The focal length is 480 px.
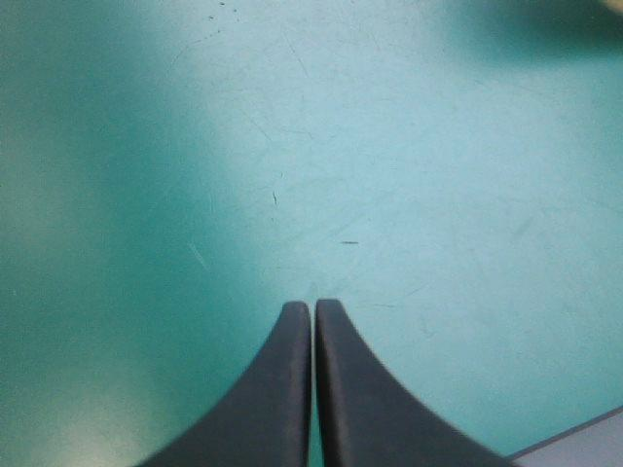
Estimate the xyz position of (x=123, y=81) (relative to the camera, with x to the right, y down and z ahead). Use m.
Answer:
(-0.117, -0.082, 0.308)

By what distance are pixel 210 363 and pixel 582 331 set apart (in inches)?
7.78

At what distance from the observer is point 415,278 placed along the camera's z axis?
0.879 ft

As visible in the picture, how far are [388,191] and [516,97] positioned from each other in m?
0.103

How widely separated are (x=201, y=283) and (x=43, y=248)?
0.092 meters

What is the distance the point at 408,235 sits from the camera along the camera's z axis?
0.904 ft

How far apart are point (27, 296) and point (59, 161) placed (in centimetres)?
8.1

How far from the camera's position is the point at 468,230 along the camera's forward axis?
0.276 m

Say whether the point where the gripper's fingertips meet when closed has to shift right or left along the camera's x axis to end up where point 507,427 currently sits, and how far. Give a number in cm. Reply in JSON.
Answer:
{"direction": "right", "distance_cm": 9.9}

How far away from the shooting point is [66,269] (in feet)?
0.885

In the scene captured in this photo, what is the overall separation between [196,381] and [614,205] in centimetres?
25.4

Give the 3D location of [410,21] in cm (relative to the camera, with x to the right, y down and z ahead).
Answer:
(6.8, -12.5, 32.2)

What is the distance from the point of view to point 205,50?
1.036 ft

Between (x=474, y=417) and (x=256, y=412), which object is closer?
(x=256, y=412)

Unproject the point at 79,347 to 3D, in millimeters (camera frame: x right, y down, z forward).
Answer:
(-120, 73, 256)

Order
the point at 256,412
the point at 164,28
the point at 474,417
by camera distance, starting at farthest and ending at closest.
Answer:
the point at 164,28
the point at 474,417
the point at 256,412

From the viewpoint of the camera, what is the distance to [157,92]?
0.306 m

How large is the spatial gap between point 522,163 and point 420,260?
0.287 ft

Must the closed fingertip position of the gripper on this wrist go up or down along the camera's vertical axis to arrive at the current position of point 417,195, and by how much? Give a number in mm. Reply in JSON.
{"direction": "up", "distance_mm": 40}

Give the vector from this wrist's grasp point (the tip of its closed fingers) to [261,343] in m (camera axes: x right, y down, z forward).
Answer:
(-0.026, 0.040, 0.137)

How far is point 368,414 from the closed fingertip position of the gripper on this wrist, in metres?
0.050

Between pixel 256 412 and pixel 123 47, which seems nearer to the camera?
pixel 256 412

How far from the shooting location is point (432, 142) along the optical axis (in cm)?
29.4

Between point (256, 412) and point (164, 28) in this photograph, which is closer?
point (256, 412)

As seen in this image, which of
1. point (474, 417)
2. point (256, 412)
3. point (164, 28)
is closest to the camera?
point (256, 412)

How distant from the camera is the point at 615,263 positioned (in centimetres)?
27.0

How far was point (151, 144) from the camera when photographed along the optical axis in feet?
0.965
